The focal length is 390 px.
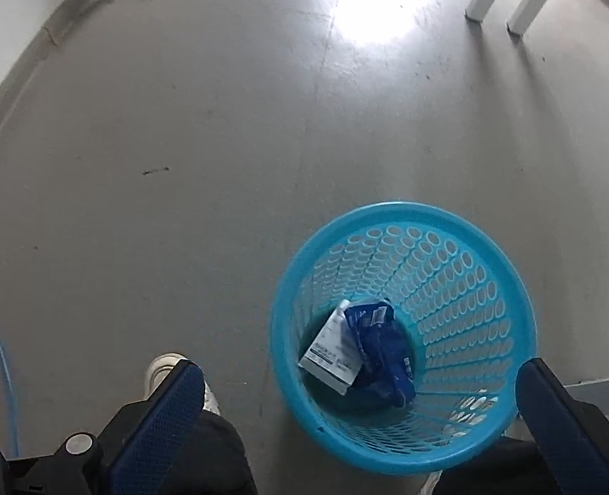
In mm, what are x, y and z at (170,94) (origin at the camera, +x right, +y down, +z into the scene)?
(-284, -313, 731)

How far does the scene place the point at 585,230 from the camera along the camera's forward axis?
724mm

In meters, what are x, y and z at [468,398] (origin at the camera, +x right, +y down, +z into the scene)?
(0.189, 0.178, 0.405)

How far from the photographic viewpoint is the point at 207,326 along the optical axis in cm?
57.2

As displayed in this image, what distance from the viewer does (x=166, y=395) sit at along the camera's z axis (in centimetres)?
9.5

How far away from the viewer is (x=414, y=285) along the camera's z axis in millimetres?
512

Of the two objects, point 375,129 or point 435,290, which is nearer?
point 435,290

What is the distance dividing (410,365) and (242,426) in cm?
28.0

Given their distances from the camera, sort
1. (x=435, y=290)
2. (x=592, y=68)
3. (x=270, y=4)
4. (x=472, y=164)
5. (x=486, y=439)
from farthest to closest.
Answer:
(x=592, y=68) > (x=270, y=4) > (x=472, y=164) > (x=435, y=290) > (x=486, y=439)

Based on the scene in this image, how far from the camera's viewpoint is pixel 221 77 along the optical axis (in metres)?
0.760

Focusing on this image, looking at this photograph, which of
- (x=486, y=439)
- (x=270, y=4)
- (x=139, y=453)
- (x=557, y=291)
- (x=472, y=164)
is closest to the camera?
(x=139, y=453)

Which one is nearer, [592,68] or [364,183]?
[364,183]

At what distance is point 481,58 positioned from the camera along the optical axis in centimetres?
89.7

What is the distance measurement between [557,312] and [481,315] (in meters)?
0.357

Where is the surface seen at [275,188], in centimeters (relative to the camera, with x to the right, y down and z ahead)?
(-5.2, -10.2, 67.2)

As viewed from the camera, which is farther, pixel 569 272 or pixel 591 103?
pixel 591 103

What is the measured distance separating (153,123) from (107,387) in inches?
19.08

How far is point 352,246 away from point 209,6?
0.817 m

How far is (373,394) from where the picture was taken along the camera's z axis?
0.523 metres

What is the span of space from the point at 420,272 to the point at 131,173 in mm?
524

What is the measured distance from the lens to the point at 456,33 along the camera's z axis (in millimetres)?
928

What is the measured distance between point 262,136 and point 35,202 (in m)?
0.463

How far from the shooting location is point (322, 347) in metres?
0.523
